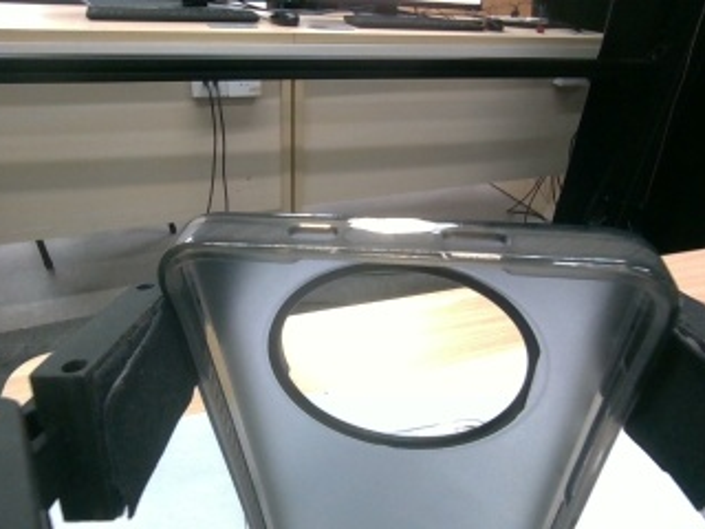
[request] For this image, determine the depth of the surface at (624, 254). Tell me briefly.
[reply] I'd estimate 2.7 in.
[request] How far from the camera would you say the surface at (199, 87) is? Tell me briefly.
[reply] Approximately 46.7 in.
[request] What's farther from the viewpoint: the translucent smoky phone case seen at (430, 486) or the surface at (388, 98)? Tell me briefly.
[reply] The surface at (388, 98) is further.
